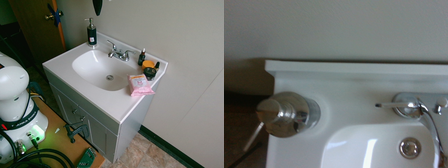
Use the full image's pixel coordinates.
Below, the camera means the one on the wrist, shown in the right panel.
Q: distance camera the faucet seen at 418,109
(in centimetres)
A: 39.7
Q: Between the spot at pixel 317,153 and the spot at pixel 251,115, what's the distance in centimetres?
A: 100.9
Q: What distance separates the spot at pixel 352,91 from the faucet seen at 418,109 in centimetres?
A: 12.7
